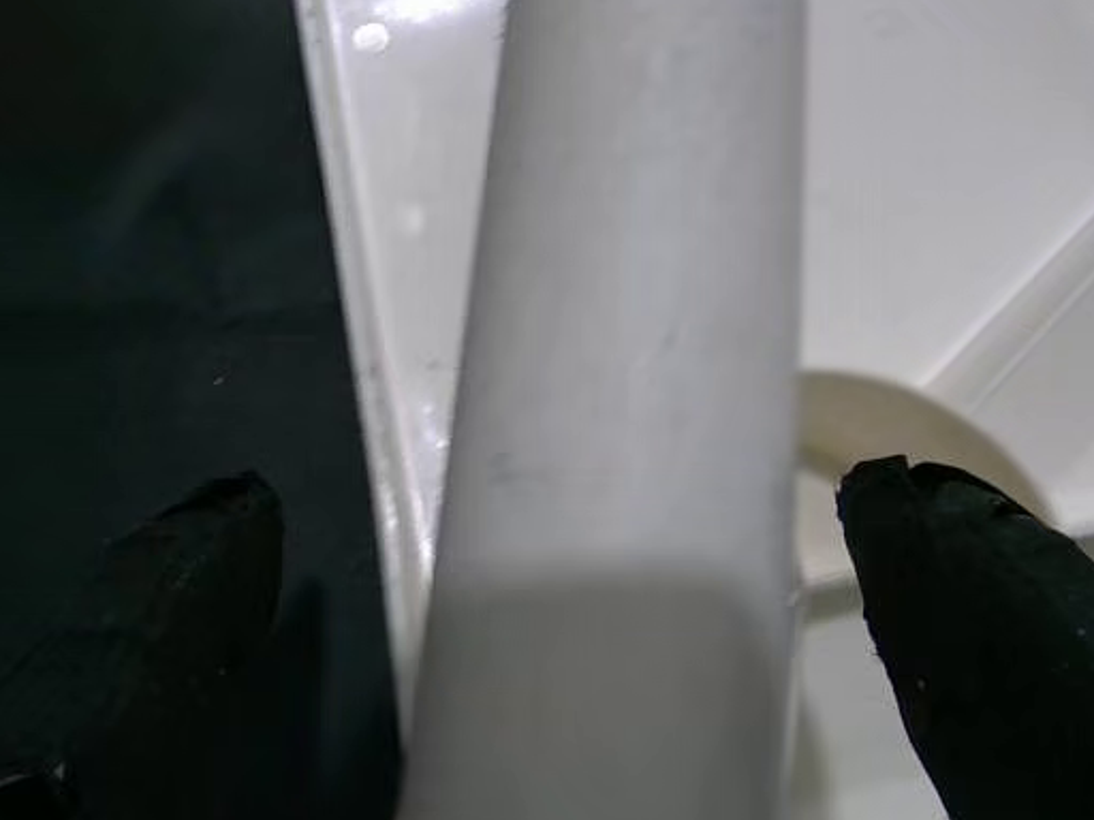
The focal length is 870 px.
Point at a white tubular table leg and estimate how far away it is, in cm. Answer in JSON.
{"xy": [629, 332], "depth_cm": 10.0}
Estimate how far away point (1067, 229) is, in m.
0.21
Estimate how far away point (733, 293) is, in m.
0.11
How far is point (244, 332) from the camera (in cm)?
16.8
